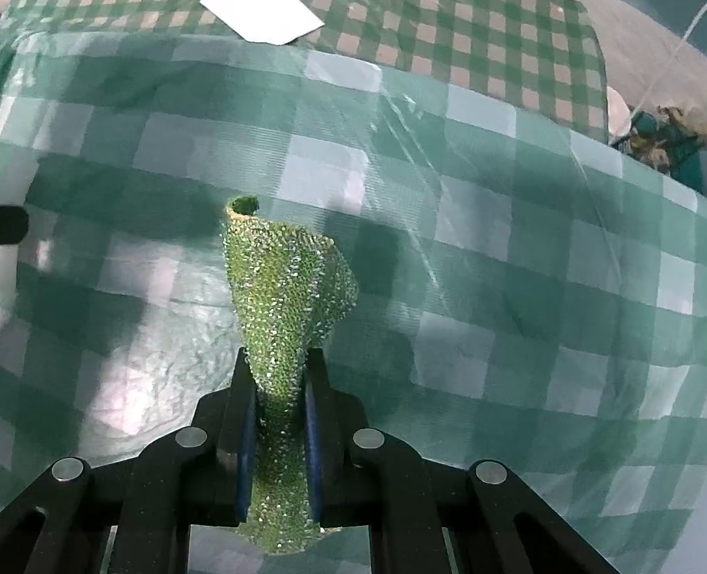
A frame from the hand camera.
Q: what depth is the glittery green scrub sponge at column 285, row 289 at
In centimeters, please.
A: Estimated at 10.6 centimeters.
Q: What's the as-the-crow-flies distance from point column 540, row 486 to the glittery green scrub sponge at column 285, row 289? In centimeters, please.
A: Around 15.8 centimeters, point to point.
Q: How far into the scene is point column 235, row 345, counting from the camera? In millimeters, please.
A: 156 millimeters from the camera.
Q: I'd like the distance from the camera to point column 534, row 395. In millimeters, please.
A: That's 165 millimeters.
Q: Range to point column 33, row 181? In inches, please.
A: Depth: 6.0 inches.
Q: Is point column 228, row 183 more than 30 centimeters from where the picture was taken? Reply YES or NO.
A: NO
